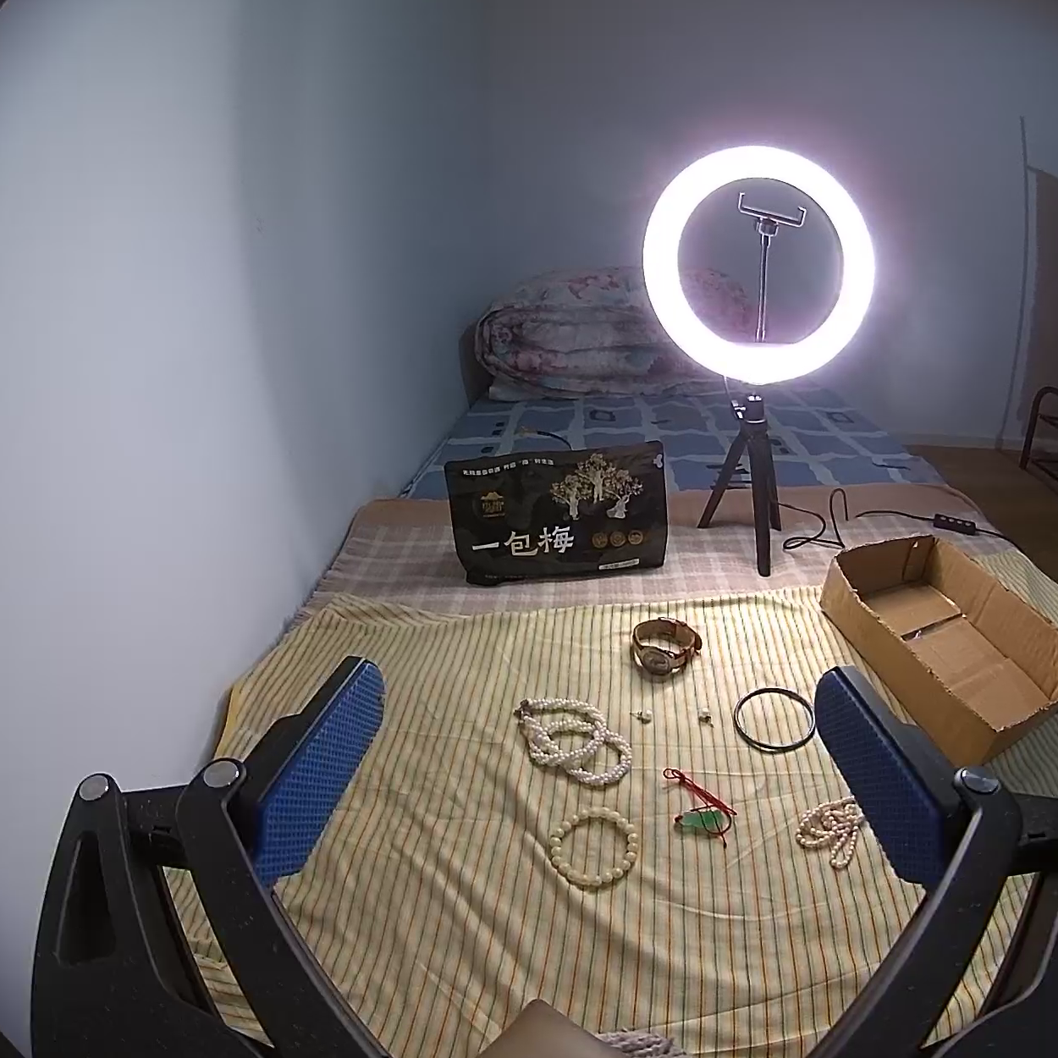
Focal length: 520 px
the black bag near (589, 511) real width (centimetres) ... 14.2
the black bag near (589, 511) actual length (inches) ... 9.3
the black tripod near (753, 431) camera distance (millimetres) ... 574
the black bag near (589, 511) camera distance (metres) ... 0.572
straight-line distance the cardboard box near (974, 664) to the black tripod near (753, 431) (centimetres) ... 35.7
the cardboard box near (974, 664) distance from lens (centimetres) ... 40.3
